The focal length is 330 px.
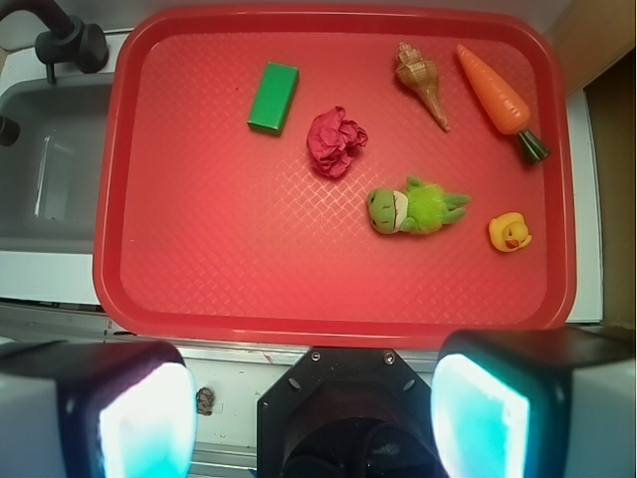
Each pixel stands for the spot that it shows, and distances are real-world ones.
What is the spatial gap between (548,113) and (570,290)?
0.516 ft

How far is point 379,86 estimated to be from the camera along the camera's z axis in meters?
0.29

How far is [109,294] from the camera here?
0.27 meters

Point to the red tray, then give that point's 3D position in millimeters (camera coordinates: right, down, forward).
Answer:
(200,280), at (-88, 31, 282)

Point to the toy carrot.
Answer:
(495, 90)

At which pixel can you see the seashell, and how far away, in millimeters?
[423, 82], 269 millimeters

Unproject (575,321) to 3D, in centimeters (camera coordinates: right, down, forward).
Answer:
(24.2, 6.8, 27.1)

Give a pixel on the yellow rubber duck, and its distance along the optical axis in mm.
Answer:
(510, 232), 254 mm

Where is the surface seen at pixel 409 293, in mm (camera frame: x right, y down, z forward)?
(90, 41, 274)

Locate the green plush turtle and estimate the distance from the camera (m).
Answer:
(413, 209), 0.251 m

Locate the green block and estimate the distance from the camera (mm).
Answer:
(274, 97), 279 mm

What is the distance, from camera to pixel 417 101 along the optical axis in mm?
288

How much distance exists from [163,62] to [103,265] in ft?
0.65

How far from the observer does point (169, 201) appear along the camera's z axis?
0.29m

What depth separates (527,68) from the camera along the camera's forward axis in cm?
29.0

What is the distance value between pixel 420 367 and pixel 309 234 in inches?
5.70

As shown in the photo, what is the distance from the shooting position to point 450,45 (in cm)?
29.3

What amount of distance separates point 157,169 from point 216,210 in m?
0.07

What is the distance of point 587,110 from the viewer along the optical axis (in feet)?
0.95

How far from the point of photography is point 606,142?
26.9 cm
